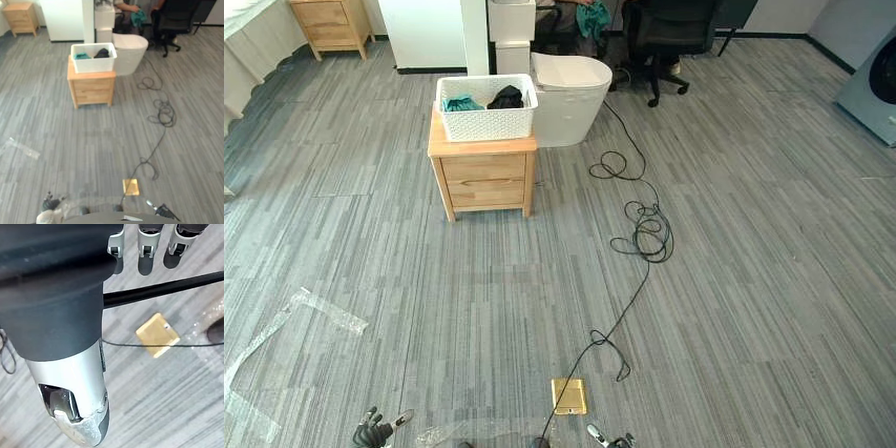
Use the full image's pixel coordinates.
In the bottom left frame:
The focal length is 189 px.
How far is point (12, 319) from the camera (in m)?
0.051
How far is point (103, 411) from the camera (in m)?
0.087
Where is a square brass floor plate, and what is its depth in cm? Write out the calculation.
Pixel: (157, 335)
Opposite edges: (146, 322), (168, 349)
Apparent span = √((168 - 146)² + (349 - 322)²) = 35 px
Actual span ≈ 12.0 cm
Distance from the camera = focal length × actual span / apparent span = 189 × 12.0 / 35 = 64.8 cm
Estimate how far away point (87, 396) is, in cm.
7.4
